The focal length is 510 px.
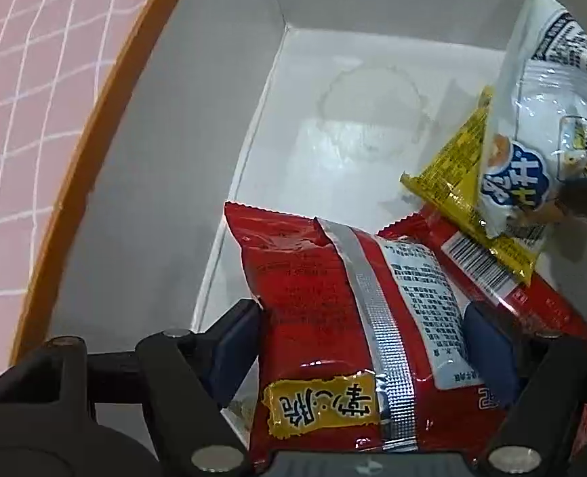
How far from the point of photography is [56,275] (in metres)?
0.133

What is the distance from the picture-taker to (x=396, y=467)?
6.2 cm

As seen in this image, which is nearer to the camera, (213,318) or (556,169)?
(556,169)

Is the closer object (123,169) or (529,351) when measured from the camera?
(529,351)

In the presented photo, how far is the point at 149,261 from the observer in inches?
7.28

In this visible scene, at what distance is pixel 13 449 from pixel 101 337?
0.325 ft

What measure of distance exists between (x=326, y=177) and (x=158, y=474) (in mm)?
195

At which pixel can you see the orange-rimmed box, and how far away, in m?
(149, 38), 0.154 m

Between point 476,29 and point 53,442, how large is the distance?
0.836ft

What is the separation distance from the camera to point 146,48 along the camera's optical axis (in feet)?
0.502

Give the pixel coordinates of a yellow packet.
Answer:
(468, 180)

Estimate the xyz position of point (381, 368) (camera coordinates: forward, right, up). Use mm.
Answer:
(123, 21, -33)

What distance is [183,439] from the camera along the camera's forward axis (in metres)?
0.070

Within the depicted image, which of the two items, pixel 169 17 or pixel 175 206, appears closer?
pixel 169 17

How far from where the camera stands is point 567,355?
3.38 inches

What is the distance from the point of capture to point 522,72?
0.142 metres

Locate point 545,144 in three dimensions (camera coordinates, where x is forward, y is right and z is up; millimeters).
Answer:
(139, 77, 28)

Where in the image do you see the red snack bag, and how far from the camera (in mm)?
(352, 316), 134 mm

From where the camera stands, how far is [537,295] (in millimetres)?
186

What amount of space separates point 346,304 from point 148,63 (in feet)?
0.331
